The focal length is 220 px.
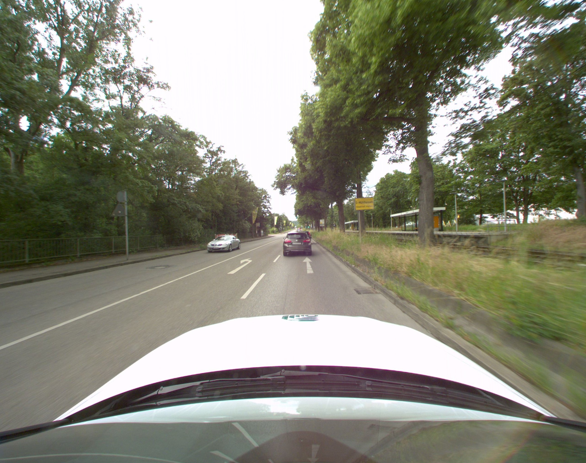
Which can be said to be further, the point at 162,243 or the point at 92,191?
the point at 162,243

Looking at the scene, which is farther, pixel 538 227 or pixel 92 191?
pixel 538 227

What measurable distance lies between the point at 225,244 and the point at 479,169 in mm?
27947

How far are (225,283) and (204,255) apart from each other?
9.70 metres

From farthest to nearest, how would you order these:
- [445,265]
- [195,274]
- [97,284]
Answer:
[195,274], [97,284], [445,265]

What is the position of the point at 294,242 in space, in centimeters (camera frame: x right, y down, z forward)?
(11, 65, 1304)

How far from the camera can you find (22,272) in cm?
864

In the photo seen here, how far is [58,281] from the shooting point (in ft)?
25.2

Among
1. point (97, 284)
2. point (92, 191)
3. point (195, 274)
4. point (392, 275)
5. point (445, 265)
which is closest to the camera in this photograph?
point (445, 265)

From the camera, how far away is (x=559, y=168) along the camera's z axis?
13700 mm

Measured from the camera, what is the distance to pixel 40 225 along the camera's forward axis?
1209 centimetres

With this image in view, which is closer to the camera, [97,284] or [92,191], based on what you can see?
[97,284]

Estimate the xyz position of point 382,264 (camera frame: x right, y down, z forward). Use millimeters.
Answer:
(2647, 968, 6510)

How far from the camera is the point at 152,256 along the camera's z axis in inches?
534

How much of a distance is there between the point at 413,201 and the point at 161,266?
1689 inches

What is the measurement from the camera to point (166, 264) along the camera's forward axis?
36.7 feet

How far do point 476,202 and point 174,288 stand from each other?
1347 inches

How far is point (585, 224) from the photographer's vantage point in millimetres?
12834

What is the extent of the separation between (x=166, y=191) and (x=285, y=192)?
11.9 meters

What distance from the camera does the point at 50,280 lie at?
25.1 feet

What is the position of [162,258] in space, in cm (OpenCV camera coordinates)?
(-799, 165, 1387)

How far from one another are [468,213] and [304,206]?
24.5 m

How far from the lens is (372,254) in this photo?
7.40 meters
